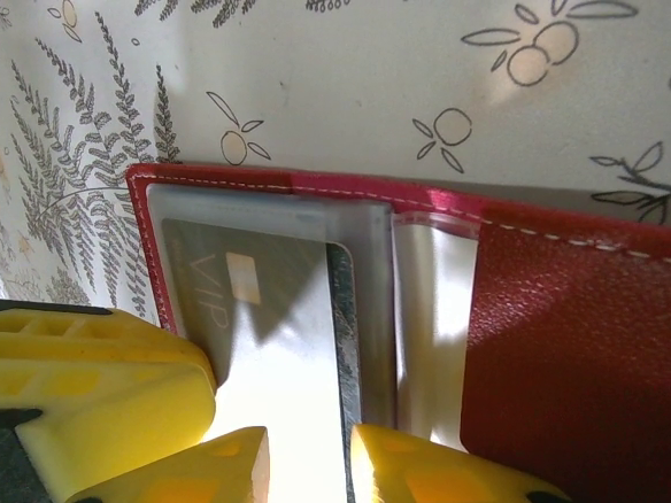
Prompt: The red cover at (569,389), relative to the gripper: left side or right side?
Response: right

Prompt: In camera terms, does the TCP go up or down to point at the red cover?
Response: up

